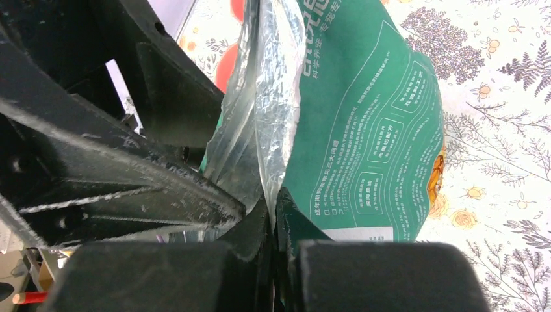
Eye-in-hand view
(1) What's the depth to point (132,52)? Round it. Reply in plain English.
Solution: The camera's distance to point (132,52) comes out to 13 centimeters.
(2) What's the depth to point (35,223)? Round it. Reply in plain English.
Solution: The camera's distance to point (35,223) comes out to 11 centimeters.
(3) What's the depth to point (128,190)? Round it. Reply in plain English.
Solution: The camera's distance to point (128,190) comes out to 11 centimeters.
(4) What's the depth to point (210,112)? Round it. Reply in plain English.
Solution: The camera's distance to point (210,112) comes out to 14 centimeters.
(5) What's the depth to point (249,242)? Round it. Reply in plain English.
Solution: The camera's distance to point (249,242) comes out to 8 centimeters.
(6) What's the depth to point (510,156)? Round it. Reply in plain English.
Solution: The camera's distance to point (510,156) comes out to 35 centimeters.
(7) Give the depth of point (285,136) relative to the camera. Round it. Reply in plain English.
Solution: Point (285,136) is at a depth of 10 centimeters.
